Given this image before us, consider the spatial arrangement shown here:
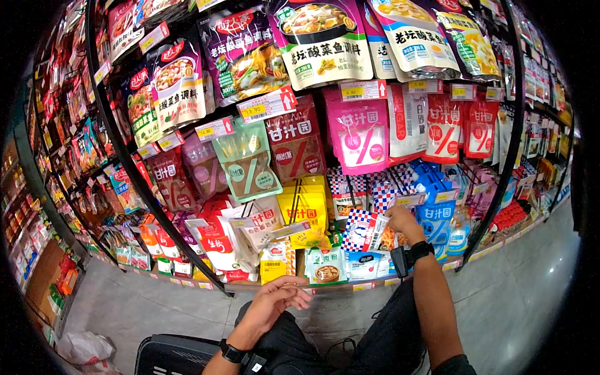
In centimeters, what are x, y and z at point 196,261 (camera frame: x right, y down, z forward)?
(-38.9, 29.4, 67.1)

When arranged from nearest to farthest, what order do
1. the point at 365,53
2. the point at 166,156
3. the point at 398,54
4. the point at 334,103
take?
the point at 398,54 < the point at 365,53 < the point at 334,103 < the point at 166,156

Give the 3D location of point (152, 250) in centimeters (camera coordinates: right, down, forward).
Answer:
(-71.9, 31.5, 76.1)

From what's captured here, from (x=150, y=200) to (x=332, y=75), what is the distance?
61.5 centimetres

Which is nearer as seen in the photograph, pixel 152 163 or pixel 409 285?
pixel 409 285

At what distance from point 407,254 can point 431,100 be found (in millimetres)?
417

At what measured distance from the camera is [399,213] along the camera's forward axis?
41.9cm

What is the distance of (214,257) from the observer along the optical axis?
27.72 inches

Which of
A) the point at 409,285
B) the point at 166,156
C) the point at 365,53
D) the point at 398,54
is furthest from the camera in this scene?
the point at 166,156

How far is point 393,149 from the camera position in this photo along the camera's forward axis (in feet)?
1.430

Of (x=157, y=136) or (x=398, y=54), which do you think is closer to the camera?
(x=398, y=54)

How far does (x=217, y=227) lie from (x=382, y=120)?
0.631 meters

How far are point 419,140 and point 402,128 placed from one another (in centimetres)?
7.2

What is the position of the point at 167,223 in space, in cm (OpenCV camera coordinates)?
(-43.3, 12.2, 55.8)

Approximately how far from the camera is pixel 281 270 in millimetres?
750

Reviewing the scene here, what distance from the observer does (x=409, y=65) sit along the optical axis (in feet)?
0.712

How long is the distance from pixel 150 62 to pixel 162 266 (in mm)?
1019

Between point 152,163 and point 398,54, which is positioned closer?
point 398,54

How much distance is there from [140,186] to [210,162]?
0.837 ft

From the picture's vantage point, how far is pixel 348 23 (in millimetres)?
254

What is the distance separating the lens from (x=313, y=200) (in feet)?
2.064

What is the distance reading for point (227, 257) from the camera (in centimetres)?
68.4

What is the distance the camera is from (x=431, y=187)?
53.1cm
